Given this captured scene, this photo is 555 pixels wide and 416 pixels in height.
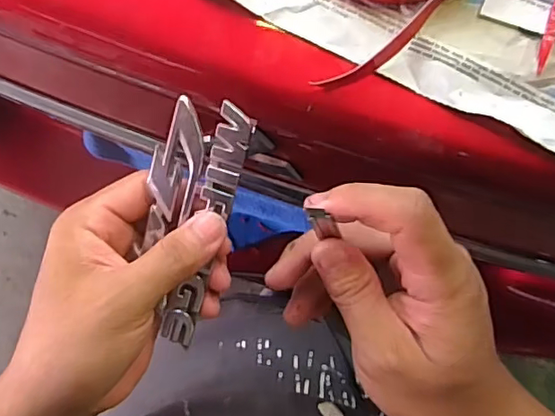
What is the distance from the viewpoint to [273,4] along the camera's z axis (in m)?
0.302

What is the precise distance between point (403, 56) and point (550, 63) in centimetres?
7.9

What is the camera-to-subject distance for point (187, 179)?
0.259 metres

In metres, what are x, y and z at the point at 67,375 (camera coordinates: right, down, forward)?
(-0.097, 0.077, 0.231)

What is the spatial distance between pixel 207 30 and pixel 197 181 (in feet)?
0.325

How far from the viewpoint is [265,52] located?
0.305 metres

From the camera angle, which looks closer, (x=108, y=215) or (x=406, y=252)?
(x=406, y=252)

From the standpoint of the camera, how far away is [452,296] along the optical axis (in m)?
0.240

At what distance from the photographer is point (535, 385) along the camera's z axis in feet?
4.886

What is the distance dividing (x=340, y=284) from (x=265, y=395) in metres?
0.129

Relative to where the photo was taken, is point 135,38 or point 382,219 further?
point 135,38

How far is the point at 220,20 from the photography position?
0.303m

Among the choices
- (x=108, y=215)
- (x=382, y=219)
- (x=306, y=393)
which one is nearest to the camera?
(x=382, y=219)

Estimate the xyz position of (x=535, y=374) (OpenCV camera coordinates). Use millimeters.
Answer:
(676, 444, 1493)

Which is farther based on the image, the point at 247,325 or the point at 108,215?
the point at 247,325

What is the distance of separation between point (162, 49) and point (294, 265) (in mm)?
148

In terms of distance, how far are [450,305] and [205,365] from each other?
20.4 centimetres

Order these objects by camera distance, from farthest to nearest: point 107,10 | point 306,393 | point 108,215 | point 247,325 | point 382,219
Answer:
1. point 247,325
2. point 306,393
3. point 107,10
4. point 108,215
5. point 382,219

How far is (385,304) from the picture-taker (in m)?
0.256

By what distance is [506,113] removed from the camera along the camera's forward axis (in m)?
0.309

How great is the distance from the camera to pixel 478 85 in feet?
1.023

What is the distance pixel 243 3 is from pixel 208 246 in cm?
14.1

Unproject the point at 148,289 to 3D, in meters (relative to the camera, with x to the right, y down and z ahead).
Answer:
(-0.059, 0.037, 0.235)
